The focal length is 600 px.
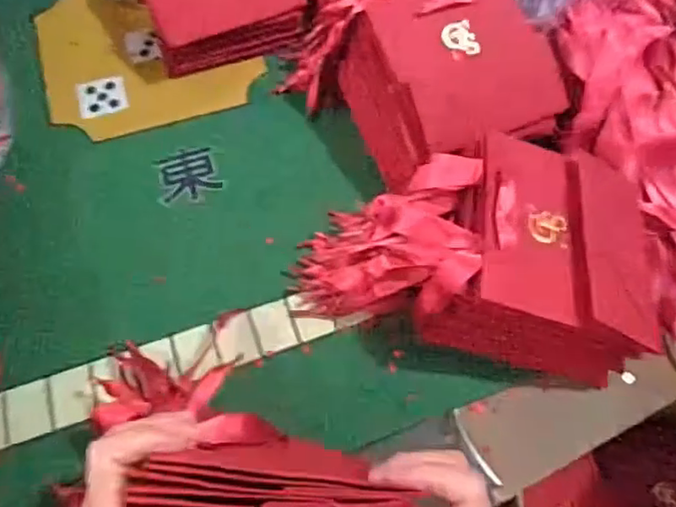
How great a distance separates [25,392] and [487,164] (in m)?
0.377

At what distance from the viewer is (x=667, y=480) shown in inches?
34.52

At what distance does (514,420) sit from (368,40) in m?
0.326

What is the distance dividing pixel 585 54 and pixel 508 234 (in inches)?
9.17

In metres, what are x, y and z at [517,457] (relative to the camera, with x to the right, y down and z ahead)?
(0.128, 0.142, 0.459)

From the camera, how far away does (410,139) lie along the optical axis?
483 mm

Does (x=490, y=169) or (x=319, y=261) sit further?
(x=319, y=261)

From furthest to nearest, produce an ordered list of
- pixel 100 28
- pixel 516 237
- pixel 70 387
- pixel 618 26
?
pixel 100 28 > pixel 618 26 > pixel 70 387 > pixel 516 237

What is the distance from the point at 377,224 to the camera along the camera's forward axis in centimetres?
47.2

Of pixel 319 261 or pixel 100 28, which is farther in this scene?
pixel 100 28

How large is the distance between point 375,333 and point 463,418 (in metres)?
0.087

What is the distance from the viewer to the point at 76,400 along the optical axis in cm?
45.2

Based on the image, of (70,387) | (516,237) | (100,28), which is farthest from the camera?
(100,28)

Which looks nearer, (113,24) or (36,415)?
(36,415)

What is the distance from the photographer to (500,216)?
41.2 cm

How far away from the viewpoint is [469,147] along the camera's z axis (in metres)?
0.463

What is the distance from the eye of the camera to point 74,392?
0.453 m

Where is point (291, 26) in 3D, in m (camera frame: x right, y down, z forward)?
(-0.047, -0.230, 0.577)

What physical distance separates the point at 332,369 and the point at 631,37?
0.389 metres

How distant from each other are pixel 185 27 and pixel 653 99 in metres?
0.429

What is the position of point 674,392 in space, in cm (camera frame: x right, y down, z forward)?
(25.1, 10.0, 47.5)

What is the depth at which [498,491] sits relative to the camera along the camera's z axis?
44.9 cm

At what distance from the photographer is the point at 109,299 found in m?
0.514
